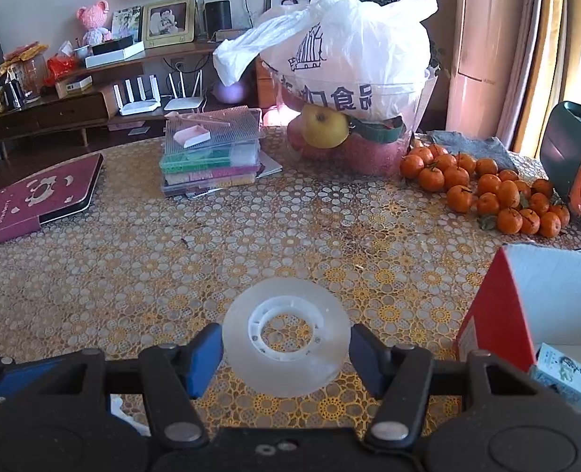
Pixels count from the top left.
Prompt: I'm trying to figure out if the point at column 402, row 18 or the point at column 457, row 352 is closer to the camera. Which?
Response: The point at column 457, row 352

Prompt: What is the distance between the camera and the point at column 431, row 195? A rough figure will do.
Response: Approx. 438 mm

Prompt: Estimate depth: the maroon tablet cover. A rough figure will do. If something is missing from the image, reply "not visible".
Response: Approx. 444 mm

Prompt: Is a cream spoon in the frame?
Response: No

